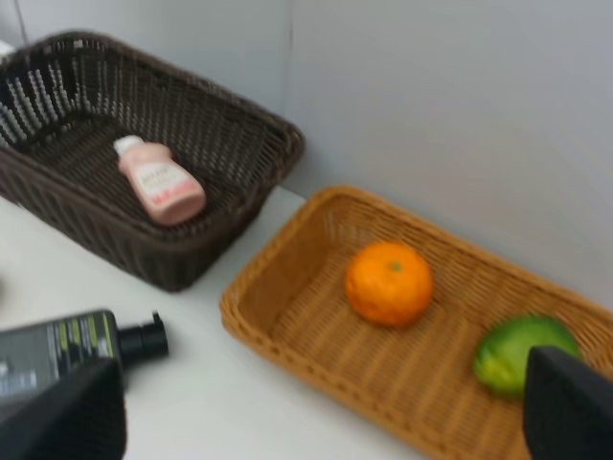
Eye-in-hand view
(1) Report the point-to-point distance between the spot at (x=483, y=217) and the spot at (x=446, y=329). Report lengths in centimetres. Round it. Don't use digits.
Solution: Eleven centimetres.
(2) Out of the spot at (x=578, y=329) and the spot at (x=529, y=92), which is closer in?
Solution: The spot at (x=529, y=92).
(3) what depth is the spot at (x=206, y=299) at
Report lengths in centimetres. Round it. Don't use digits.
Solution: Fifty-one centimetres.
(4) What's the distance from my viewpoint to the spot at (x=483, y=217)? Report lengths in centimetres. Round it. Don't use digits.
Solution: Fifty-one centimetres.
(5) the depth at the spot at (x=56, y=45)? Report lengths in centimetres. Round it. Don't use digits.
Solution: Fifty-nine centimetres.
(6) Can you tell me whether the spot at (x=446, y=329) or the spot at (x=536, y=363) is closer to the camera?
Solution: The spot at (x=536, y=363).
